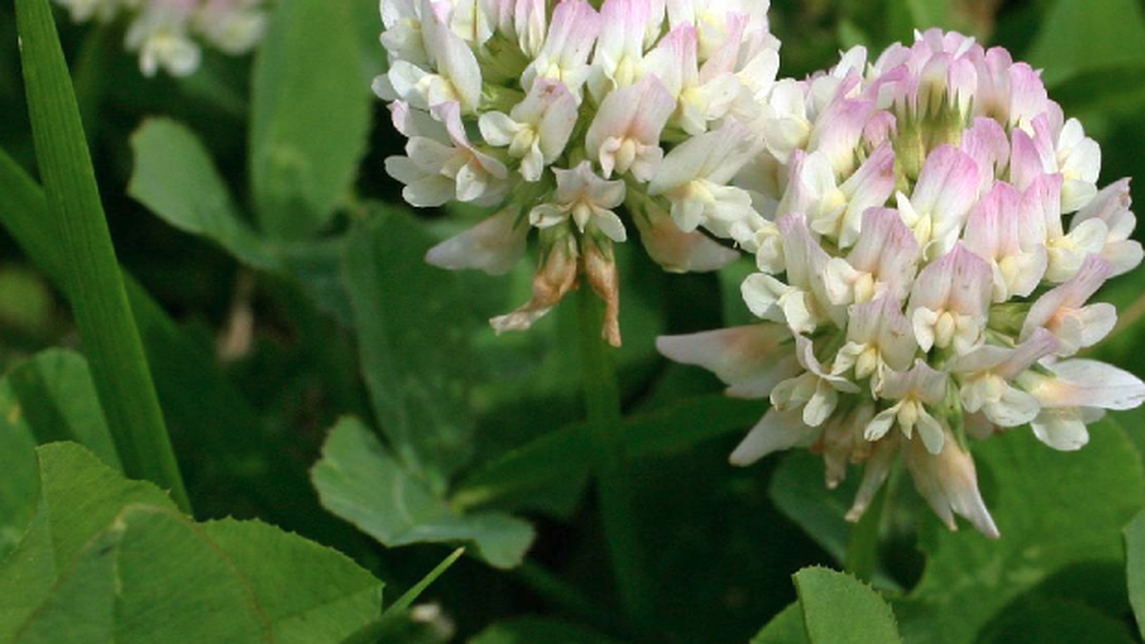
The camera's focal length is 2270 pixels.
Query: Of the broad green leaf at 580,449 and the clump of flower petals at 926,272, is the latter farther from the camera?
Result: no
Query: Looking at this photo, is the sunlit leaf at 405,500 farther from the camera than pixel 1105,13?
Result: no
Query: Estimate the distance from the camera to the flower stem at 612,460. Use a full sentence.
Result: From the viewpoint of this photo, the flower stem at 612,460 is 0.122 m away.
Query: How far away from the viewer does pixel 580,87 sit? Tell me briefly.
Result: The depth of pixel 580,87 is 0.107 m.
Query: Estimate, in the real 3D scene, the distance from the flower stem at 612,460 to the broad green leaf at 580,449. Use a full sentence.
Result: distance from the flower stem at 612,460 to the broad green leaf at 580,449 is roughly 0.003 m
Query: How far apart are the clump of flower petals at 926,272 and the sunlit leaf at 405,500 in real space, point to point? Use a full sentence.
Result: The actual distance between the clump of flower petals at 926,272 and the sunlit leaf at 405,500 is close to 0.033 m.
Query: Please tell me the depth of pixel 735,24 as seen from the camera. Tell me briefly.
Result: The range from the camera to pixel 735,24 is 0.108 m.
